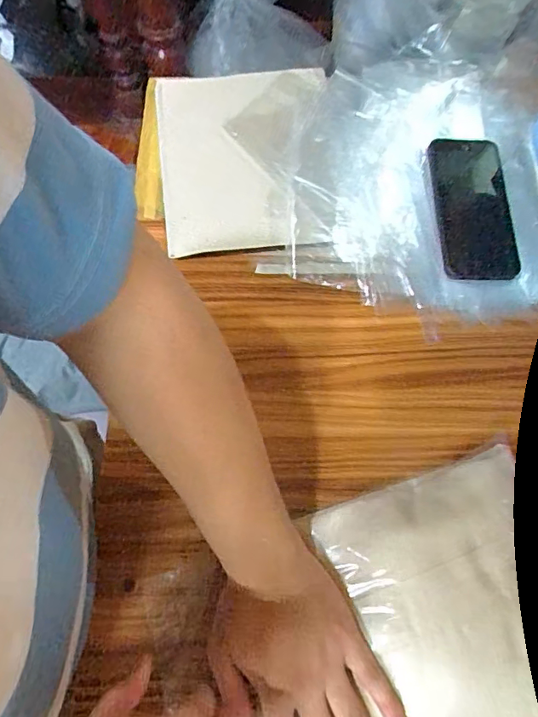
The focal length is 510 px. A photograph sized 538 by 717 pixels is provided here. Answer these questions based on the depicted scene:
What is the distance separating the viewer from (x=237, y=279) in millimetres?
534

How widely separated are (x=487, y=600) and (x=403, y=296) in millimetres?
283

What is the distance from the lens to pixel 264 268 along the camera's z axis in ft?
1.771

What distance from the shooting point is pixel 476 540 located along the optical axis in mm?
399

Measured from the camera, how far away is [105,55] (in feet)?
5.619

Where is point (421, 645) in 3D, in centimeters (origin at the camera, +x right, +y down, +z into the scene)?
(11.4, 21.4, 37.7)

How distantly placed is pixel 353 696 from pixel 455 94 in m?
0.621

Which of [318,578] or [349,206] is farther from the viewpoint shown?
[349,206]

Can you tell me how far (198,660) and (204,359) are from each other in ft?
0.844

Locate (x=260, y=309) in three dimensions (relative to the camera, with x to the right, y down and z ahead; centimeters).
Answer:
(-0.8, -5.1, 52.2)

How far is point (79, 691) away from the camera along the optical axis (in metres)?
0.389

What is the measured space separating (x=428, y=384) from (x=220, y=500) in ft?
0.831

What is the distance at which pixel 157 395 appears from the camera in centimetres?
28.5

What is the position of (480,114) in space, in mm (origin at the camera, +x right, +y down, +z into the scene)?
(243, -280, 580)

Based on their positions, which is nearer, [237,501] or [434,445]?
[237,501]

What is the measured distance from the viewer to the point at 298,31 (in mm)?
1519

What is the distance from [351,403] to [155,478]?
0.194 m

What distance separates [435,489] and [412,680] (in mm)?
143

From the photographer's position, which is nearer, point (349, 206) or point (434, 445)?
point (434, 445)

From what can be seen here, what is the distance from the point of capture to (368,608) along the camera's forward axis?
39.3 centimetres

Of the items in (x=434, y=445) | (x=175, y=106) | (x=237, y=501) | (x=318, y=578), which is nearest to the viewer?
(x=237, y=501)

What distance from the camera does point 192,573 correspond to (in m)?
0.417

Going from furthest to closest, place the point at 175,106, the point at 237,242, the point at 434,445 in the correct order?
the point at 175,106
the point at 237,242
the point at 434,445
